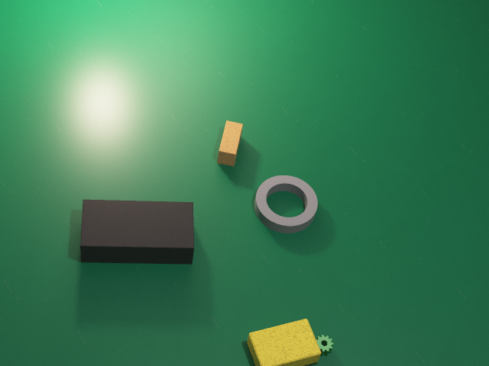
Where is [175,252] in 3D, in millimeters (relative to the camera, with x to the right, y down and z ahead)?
(-118, 119, 1675)

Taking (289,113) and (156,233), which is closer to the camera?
(156,233)

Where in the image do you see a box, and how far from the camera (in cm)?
(137,232), 167.3 cm

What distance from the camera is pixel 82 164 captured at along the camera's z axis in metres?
1.81

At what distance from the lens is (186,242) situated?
1.67 meters

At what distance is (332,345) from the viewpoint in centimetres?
163.0

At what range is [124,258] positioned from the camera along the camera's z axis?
5.515ft

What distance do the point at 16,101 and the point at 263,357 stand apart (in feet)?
2.33

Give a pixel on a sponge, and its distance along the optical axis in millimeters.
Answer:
[284,345], 1592 millimeters

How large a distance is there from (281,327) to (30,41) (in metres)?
0.80

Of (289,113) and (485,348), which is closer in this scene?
(485,348)

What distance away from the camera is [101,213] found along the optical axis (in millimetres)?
1688

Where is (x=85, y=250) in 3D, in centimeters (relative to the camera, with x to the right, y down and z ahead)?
(-26.8, 11.4, 165.5)

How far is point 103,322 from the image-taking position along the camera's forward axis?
162.3 cm

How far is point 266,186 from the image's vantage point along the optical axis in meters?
1.80

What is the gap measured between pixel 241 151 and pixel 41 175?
374 millimetres

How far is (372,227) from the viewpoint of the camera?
70.86 inches

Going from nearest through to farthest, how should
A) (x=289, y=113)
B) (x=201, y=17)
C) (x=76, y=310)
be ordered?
(x=76, y=310) < (x=289, y=113) < (x=201, y=17)

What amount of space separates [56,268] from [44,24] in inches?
23.03
